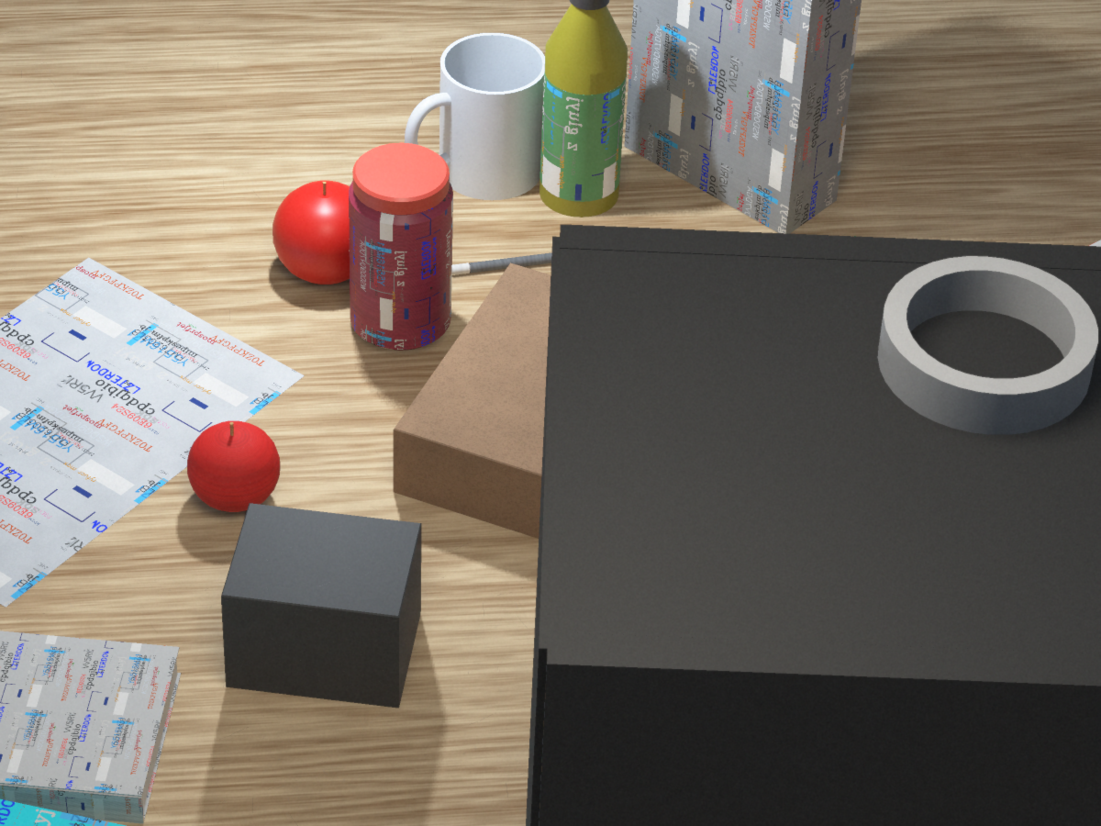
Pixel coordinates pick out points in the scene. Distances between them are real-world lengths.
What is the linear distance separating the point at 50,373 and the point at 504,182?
1.263 ft

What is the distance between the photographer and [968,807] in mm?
1258

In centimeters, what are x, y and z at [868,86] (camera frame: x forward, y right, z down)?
(241.0, 25.7, -26.4)

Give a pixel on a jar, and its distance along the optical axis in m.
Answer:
(400, 246), 2.074 m

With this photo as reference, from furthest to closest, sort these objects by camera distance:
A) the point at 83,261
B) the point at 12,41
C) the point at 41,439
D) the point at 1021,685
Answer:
the point at 12,41 → the point at 83,261 → the point at 41,439 → the point at 1021,685

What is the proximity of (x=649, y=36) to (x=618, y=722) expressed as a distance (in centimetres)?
110.7

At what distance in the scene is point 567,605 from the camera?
4.040ft

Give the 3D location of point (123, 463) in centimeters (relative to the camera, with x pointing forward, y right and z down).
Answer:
(204.5, -29.3, 3.5)

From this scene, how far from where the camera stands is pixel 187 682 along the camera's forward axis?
189.6 centimetres

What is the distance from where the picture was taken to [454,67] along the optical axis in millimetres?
2274

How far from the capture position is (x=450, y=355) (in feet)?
6.734

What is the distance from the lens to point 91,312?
2164 mm

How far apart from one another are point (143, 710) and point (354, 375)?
0.367 metres

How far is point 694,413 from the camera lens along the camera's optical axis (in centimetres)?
132.3

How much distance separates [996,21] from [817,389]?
1.218 meters

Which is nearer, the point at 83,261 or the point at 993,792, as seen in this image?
the point at 993,792

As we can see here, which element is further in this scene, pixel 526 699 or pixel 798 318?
pixel 526 699

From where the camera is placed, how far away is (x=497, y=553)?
199.3cm
